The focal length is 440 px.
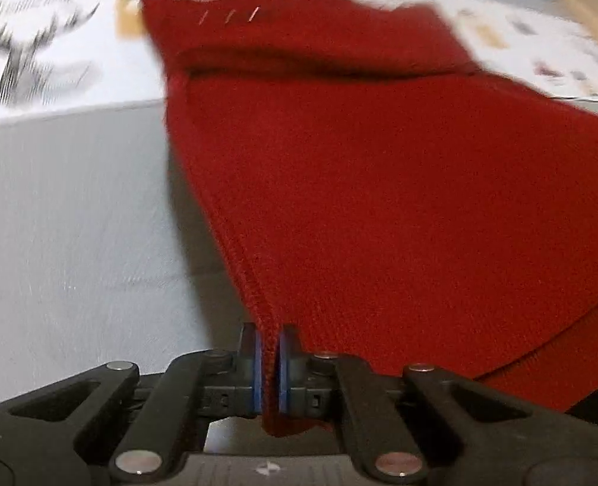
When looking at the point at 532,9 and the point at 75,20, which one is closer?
the point at 75,20

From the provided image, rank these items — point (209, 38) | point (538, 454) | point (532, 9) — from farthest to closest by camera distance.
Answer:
point (532, 9) → point (209, 38) → point (538, 454)

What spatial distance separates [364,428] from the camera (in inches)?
2.90

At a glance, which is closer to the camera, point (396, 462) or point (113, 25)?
point (396, 462)

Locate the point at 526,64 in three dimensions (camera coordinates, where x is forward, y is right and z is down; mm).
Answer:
(718, 442, -336)

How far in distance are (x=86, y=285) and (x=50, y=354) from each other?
0.065 m

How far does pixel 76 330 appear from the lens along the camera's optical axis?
0.305m

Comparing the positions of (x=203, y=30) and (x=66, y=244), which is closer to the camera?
(x=66, y=244)

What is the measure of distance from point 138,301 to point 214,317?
2.44 inches

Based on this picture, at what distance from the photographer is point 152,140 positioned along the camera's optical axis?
1.360 feet

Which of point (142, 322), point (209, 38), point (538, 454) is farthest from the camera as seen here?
point (209, 38)

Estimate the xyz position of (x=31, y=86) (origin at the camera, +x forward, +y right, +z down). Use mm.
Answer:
(411, -301, -176)

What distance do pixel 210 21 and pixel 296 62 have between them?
0.140 m

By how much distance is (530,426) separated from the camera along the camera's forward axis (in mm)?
68

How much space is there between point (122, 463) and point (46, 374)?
10.96 inches

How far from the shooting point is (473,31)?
2.385ft

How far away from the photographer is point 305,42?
459 millimetres

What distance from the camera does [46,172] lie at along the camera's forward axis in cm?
36.5

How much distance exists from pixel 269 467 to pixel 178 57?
1.537 ft

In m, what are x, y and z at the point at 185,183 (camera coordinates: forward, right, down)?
(0.398, -0.105, -0.055)

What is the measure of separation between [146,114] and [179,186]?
0.334 ft

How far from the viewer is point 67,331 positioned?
0.301 meters

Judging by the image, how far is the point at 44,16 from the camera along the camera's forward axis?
18.75 inches
